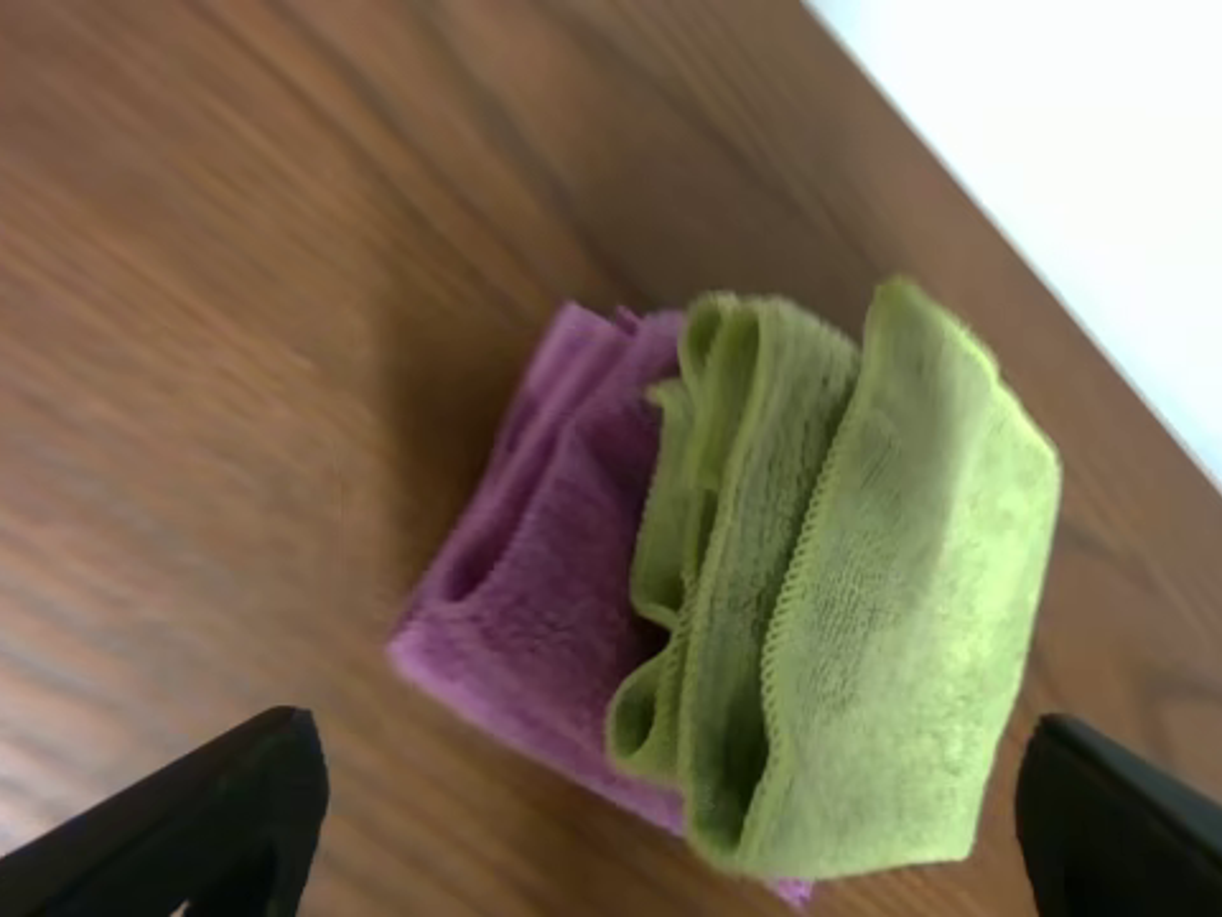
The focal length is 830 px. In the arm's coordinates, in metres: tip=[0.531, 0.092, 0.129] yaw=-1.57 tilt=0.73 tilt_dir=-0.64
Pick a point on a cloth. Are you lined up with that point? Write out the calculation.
Cloth: at (846, 531)
Spot straight below the gripper: (452, 656)
Error right in the picture ≈ 0.075 m
Error up in the picture ≈ 0.027 m
Picture right, in the arm's axes = (cos(yaw), sin(yaw)) = (cos(-1.57), sin(-1.57)) = (0.001, -1.000)
Picture up, in the arm's axes = (-sin(yaw), cos(yaw)) = (1.000, 0.001)
Move = error right × picture right + error up × picture up = 0.075 × (0.001, -1.000) + 0.027 × (1.000, 0.001) = (0.027, -0.075) m
Target = tip + move = (0.531, 0.092) + (0.027, -0.075) = (0.558, 0.017) m
Distance to move = √(0.027² + (-0.075)²) = 0.080 m
Lined up (within 0.02 m)? 0.080 ≥ 0.02, so no
